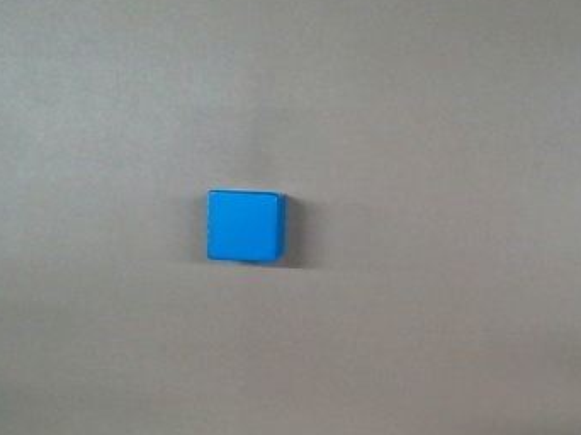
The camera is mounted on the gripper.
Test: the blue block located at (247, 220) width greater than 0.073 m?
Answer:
no
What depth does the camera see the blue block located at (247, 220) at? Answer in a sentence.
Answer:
The camera depth at the blue block located at (247, 220) is 0.459 m.
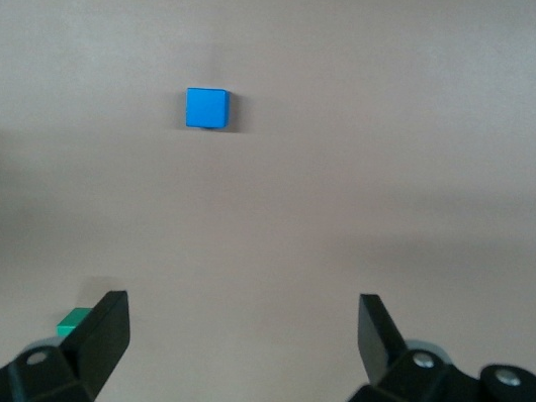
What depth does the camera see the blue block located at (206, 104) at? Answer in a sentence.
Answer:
The camera depth at the blue block located at (206, 104) is 0.490 m.
